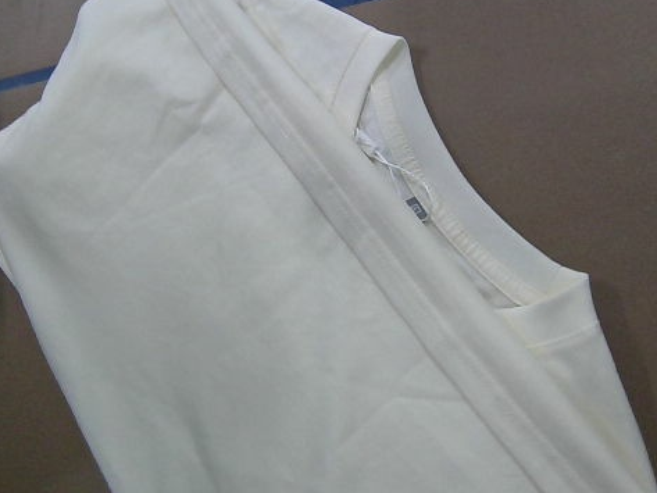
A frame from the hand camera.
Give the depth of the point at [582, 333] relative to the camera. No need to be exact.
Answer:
Depth: 31 cm.
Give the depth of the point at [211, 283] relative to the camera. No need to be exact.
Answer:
Depth: 40 cm.
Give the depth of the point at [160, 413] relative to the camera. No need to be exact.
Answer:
Depth: 41 cm.
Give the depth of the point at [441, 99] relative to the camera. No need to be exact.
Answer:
Depth: 35 cm.
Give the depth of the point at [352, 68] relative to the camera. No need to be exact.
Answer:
Depth: 36 cm.
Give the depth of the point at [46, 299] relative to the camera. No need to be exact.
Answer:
Depth: 45 cm.
